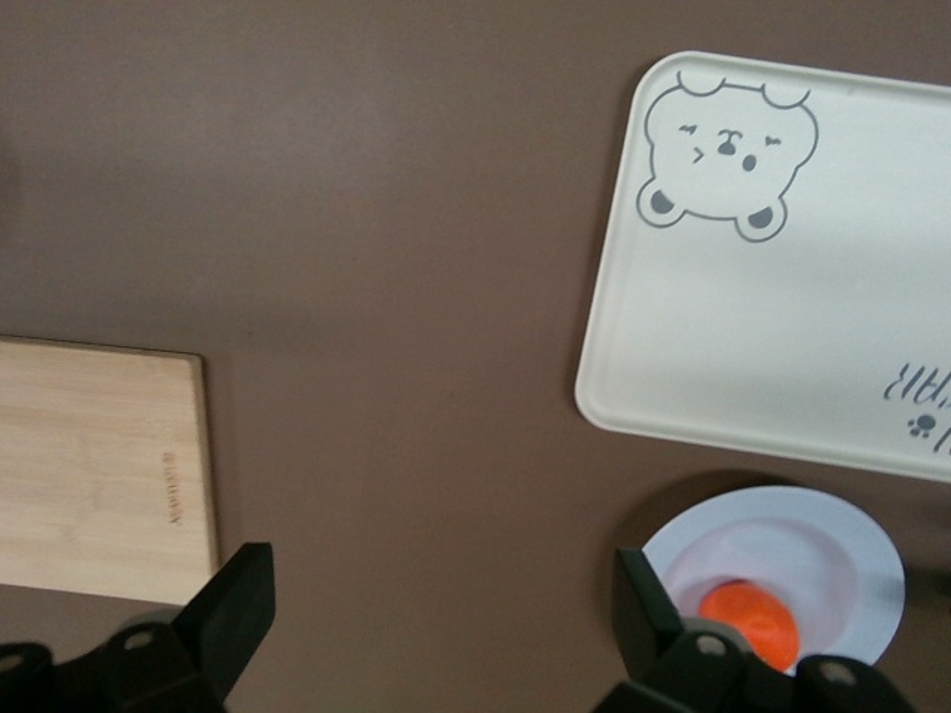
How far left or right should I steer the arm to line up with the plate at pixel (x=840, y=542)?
29.7 cm right

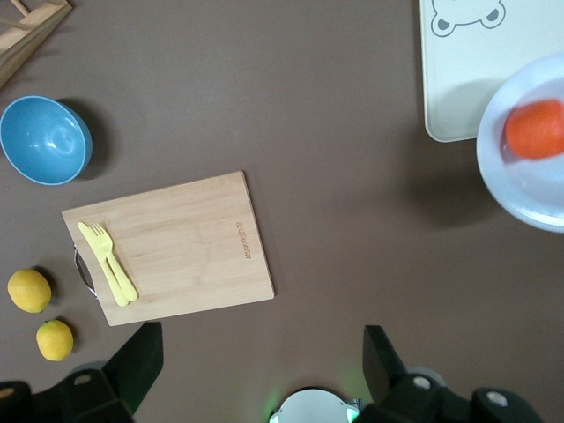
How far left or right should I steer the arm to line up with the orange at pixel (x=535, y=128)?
32.3 cm right

